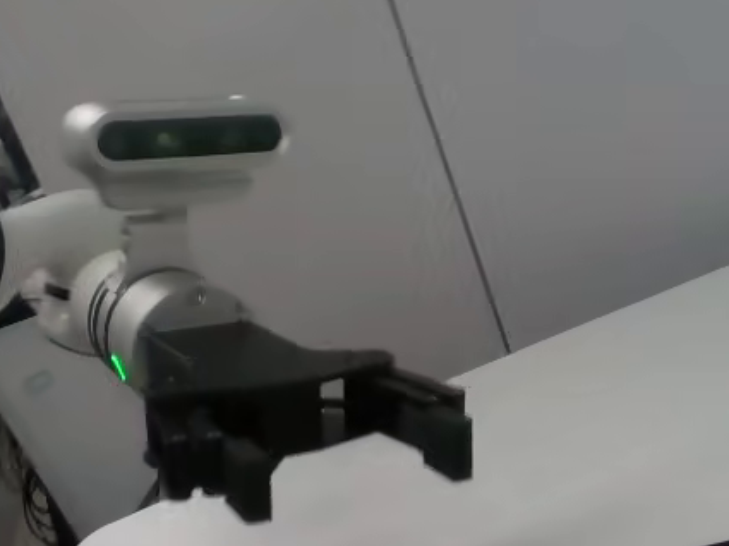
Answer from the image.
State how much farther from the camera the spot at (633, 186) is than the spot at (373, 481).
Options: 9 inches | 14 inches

9 inches

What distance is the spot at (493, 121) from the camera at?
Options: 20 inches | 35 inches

35 inches

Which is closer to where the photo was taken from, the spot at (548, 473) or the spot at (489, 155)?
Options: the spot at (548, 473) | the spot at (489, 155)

the spot at (548, 473)

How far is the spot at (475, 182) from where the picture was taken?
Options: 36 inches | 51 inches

36 inches

